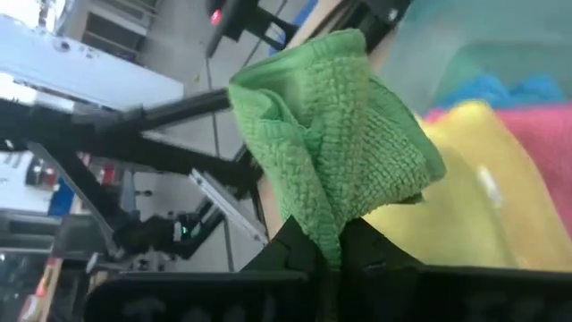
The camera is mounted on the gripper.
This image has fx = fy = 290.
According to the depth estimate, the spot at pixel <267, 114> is 10 centimetres from the camera.
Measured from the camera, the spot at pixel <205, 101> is 35 centimetres away.
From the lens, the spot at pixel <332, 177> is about 9 centimetres away.
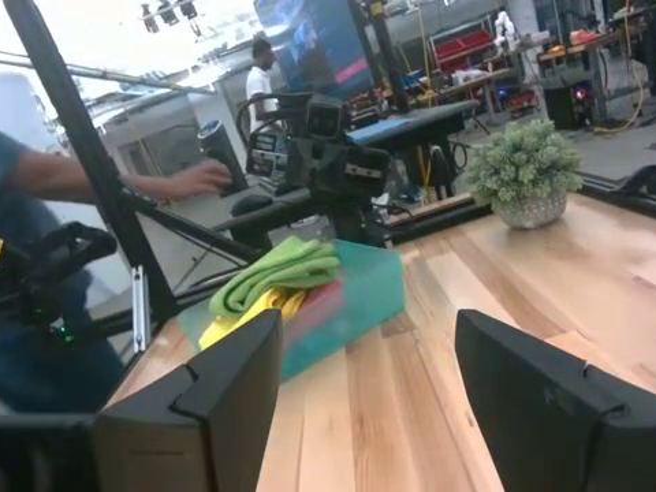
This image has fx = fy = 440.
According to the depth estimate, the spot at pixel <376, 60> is 112 centimetres from the camera.
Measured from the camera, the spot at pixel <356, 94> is 118 centimetres away.
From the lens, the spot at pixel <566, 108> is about 439 centimetres away.
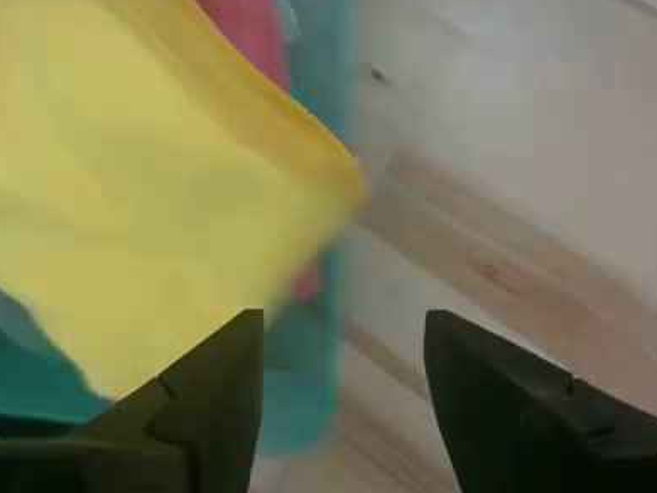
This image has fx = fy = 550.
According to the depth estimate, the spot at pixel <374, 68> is 23 centimetres from the camera.
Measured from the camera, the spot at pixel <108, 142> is 17 centimetres away.
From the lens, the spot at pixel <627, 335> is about 22 centimetres away.
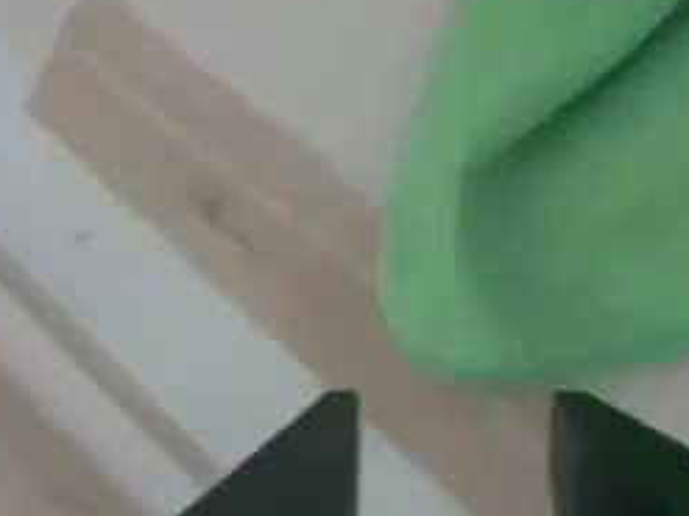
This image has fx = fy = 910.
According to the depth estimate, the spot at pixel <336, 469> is 8 centimetres from the camera.
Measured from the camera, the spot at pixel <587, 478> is 9 centimetres away.
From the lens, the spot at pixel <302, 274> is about 21 centimetres away.
